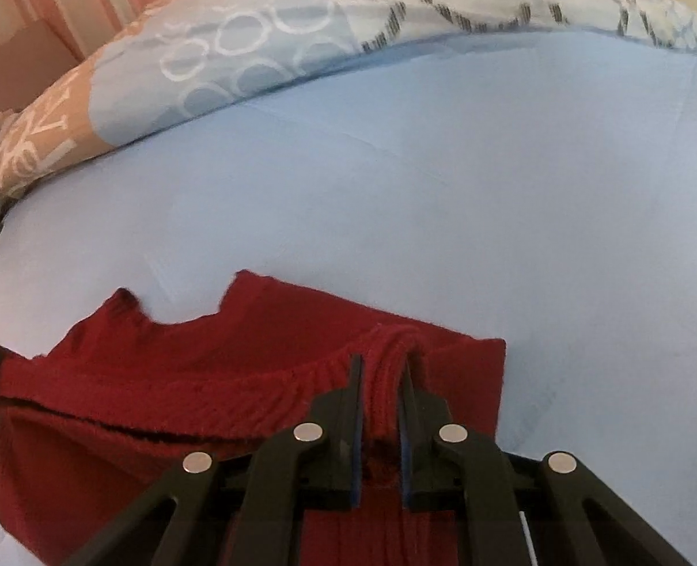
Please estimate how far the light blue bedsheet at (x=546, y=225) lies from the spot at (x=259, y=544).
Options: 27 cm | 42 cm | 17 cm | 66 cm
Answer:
27 cm
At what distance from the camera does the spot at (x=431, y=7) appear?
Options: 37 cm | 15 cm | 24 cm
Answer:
37 cm
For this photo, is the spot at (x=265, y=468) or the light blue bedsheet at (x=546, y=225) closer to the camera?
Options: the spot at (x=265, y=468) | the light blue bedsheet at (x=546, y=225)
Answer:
the spot at (x=265, y=468)
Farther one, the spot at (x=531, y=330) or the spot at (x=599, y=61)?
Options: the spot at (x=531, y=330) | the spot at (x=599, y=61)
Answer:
the spot at (x=599, y=61)
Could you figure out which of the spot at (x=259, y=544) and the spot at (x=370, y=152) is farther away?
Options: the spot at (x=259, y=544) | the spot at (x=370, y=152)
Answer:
the spot at (x=370, y=152)
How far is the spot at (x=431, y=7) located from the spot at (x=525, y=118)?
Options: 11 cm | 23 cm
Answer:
23 cm
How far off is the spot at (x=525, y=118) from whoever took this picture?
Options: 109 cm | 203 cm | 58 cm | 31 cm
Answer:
31 cm
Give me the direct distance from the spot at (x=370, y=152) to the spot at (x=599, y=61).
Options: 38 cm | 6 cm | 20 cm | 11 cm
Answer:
38 cm
